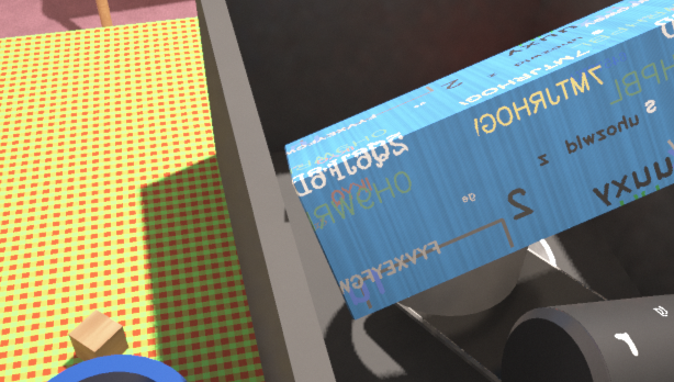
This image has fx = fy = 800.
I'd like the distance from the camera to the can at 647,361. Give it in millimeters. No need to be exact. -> About 316 millimetres
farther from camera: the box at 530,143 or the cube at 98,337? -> The cube
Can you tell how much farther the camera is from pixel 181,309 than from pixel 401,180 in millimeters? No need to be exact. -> About 181 millimetres
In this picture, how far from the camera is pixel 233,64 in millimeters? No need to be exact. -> About 411 millimetres
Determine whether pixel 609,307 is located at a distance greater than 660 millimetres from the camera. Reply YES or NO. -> NO
